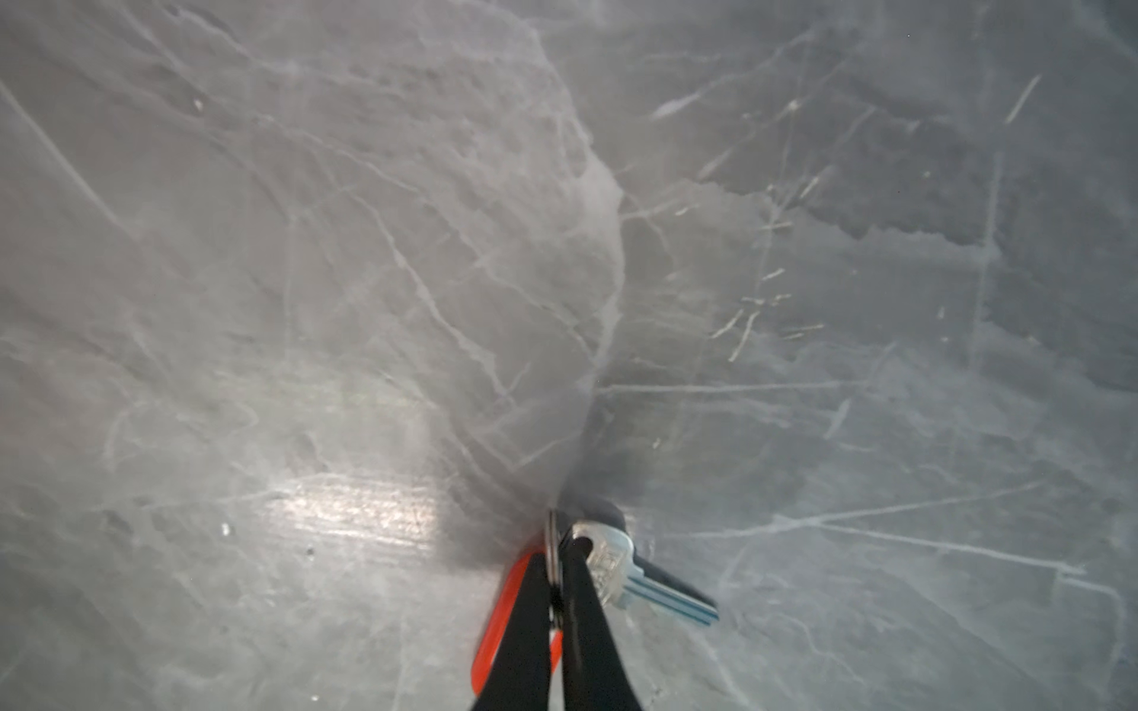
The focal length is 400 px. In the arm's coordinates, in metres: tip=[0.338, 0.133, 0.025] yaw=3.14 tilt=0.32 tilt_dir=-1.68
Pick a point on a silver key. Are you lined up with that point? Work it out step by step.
Silver key: at (618, 576)
Going straight down, the gripper lands at: (549, 537)
Error right in the picture: about 0.019 m
Error up in the picture: about -0.011 m
Picture right, in the arm's axes = (cos(yaw), sin(yaw)) = (cos(3.14), sin(3.14)) = (-1.000, 0.002)
Picture up, in the arm's axes = (-sin(yaw), cos(yaw)) = (-0.002, -1.000)
Move = error right * picture right + error up * picture up = 0.019 * (-1.000, 0.002) + (-0.011) * (-0.002, -1.000) = (-0.019, 0.011) m
Goal = tip + move = (0.338, 0.133) + (-0.019, 0.011) = (0.319, 0.144) m
Distance to move = sqrt((-0.019)^2 + 0.011^2) = 0.022 m
Lined up (within 0.02 m)? 0.022 >= 0.02, so no
